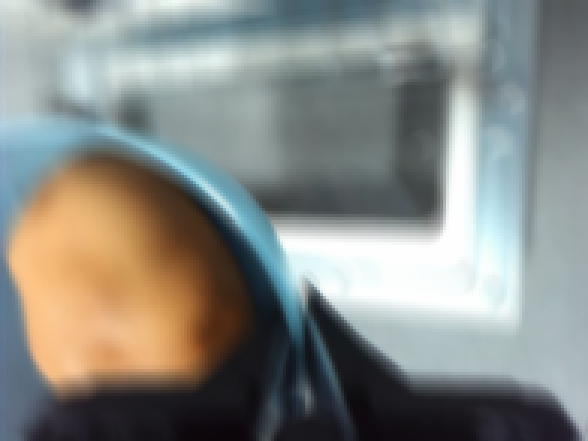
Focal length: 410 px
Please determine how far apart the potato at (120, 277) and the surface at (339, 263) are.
142 mm.
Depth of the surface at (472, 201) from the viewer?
204 mm.
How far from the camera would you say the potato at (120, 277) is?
108 mm.
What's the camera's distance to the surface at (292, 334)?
103 mm.
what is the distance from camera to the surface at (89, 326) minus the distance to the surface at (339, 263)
-125 mm.
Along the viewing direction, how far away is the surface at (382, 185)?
263 mm.
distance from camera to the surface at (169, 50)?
295 mm.
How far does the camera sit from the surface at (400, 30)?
248 mm.
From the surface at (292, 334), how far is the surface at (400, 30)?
212 mm.
